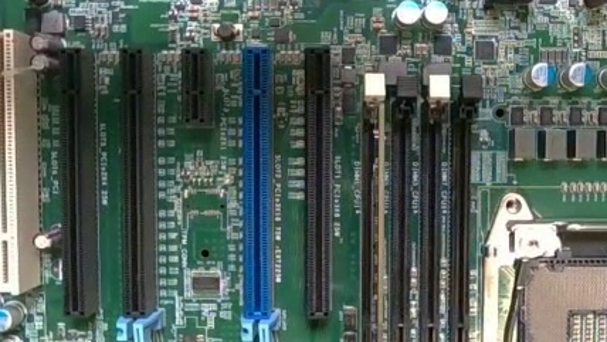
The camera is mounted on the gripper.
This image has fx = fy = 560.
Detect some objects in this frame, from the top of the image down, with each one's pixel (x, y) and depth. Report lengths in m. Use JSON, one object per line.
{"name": "black RAM slot", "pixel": [318, 65], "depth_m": 0.192}
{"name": "cylindrical capacitor", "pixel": [539, 77], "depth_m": 0.188}
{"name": "black PCIe slot", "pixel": [78, 139], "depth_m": 0.191}
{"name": "black PCIe slot", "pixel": [139, 250], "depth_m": 0.190}

